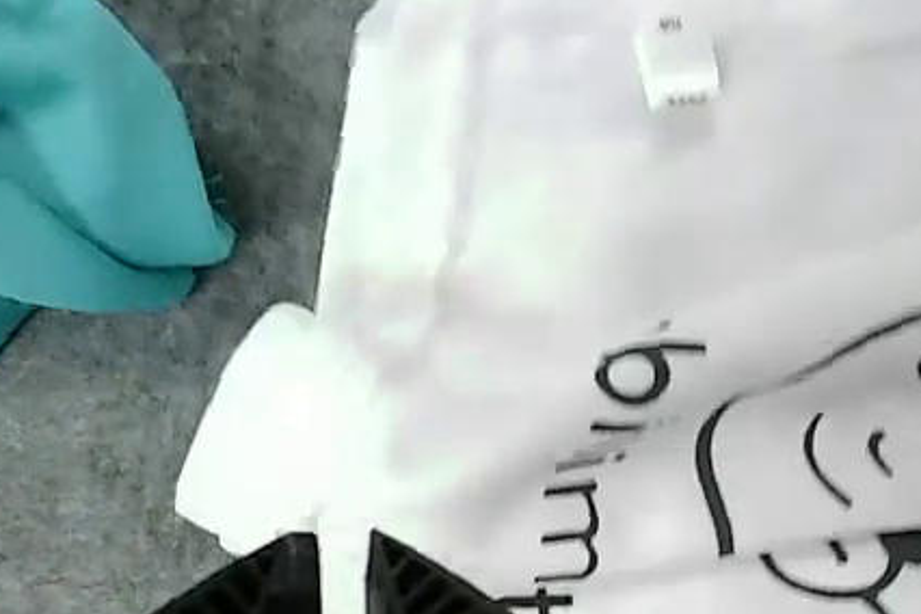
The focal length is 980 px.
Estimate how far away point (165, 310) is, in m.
0.224
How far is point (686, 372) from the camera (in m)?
0.217
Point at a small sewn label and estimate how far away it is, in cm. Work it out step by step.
Pixel: (677, 65)
Endpoints: (669, 15), (684, 105)
Size in the image = sqrt((684 - 669)^2 + (105 - 15)^2) = 91 px
True size ≈ 1.9 cm
Depth = focal length * true size / size in the image = 980 * 1.9 / 91 = 20.5 cm
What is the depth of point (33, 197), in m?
0.181
